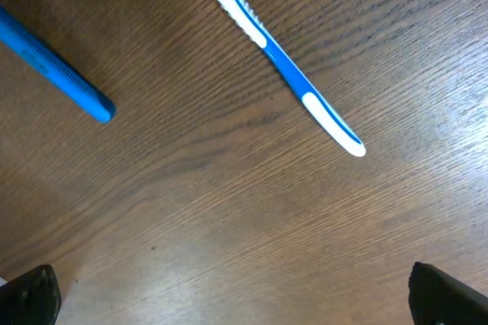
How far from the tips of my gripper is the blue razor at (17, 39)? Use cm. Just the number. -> 15.6
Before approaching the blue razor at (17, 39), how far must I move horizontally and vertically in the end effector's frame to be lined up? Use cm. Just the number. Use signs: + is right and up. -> [-10.3, 5.3]
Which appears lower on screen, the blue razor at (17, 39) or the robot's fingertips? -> the robot's fingertips
